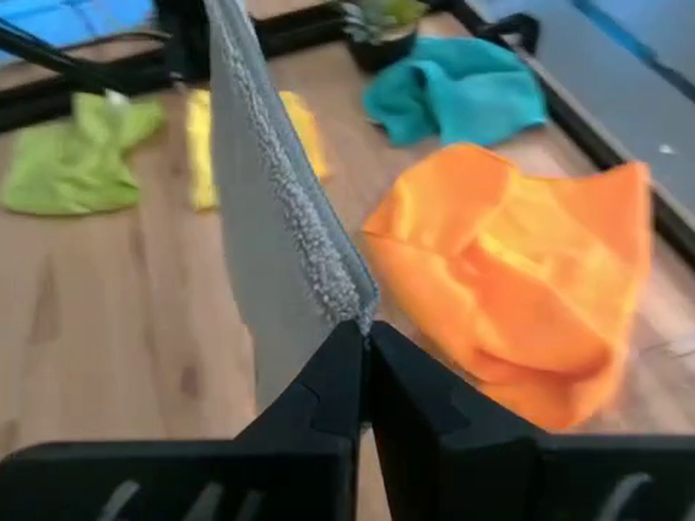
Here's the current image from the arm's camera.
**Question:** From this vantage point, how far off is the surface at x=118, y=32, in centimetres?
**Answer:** 73.9 cm

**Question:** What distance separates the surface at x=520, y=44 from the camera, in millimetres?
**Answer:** 648 mm

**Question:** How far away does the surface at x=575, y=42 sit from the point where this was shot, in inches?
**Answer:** 86.0 in

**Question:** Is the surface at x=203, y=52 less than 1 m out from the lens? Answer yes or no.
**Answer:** Yes

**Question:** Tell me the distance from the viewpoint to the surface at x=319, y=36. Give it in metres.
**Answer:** 0.692 m

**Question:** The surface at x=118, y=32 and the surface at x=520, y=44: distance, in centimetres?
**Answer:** 62.0 cm

